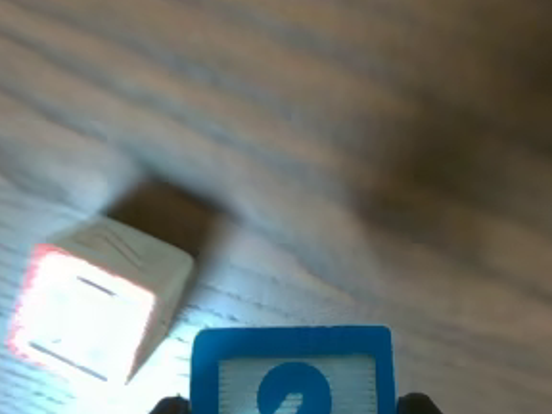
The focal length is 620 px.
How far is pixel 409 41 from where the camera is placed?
148 millimetres

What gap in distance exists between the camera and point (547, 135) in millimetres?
147

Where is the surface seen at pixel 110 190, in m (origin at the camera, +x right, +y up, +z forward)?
(-0.044, 0.004, 0.167)

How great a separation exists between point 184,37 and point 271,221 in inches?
2.01

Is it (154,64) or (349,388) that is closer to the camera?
(349,388)

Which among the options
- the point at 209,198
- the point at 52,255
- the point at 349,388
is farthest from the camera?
the point at 209,198

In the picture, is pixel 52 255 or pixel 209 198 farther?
pixel 209 198

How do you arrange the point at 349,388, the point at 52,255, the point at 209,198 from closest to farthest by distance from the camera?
the point at 349,388 → the point at 52,255 → the point at 209,198

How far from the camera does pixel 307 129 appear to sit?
15.6 cm

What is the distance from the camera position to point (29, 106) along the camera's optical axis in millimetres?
166

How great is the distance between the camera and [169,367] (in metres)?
0.174

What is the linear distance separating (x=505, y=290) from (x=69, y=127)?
0.394 ft

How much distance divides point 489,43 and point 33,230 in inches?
5.06

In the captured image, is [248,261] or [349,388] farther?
[248,261]

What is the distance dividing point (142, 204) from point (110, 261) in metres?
0.027

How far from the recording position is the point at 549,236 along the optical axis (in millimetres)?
151

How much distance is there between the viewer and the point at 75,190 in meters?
0.168

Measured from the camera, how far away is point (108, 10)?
0.158 meters

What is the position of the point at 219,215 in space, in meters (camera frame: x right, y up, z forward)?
(-0.015, -0.002, 0.163)

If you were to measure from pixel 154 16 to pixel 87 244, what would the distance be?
0.194ft

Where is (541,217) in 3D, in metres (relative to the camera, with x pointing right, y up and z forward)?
(0.065, -0.003, 0.150)

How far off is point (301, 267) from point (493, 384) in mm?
58

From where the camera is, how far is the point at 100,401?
180 mm
